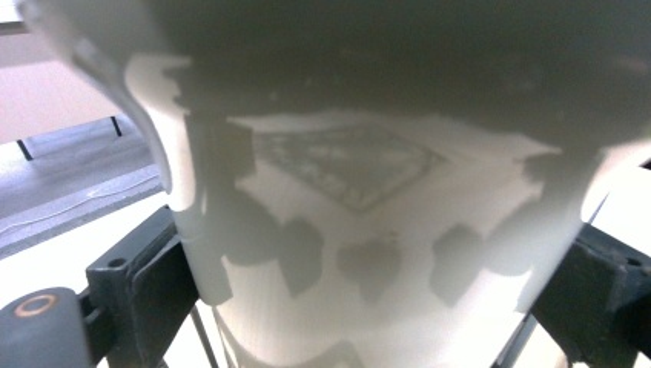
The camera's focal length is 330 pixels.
Query: If I drew a straight line from the point at (16, 72) to the point at (16, 91), how long would it be?
1. 6.2 cm
2. 3.0 cm
3. 13.0 cm
Result: 1.
Query: Looking at this photo, what's the depth of the point at (88, 97)?
1. 19.9 cm
2. 68.1 cm
3. 125.8 cm
4. 36.8 cm
Result: 3.
Query: What's the camera's distance to the point at (16, 91)?
1. 158.4 cm
2. 223.4 cm
3. 112.3 cm
4. 79.6 cm
Result: 3.
Query: Depth of the point at (131, 318) from the viewer?
1. 6.1 cm
2. 3.2 cm
3. 23.2 cm
4. 11.9 cm
Result: 1.
Query: Can you tell me whether the point at (80, 170) or the point at (16, 72) is closer to the camera?
1. the point at (80, 170)
2. the point at (16, 72)
Result: 2.
Query: Camera distance of the point at (49, 220)?
1. 238.8 cm
2. 130.9 cm
Result: 2.
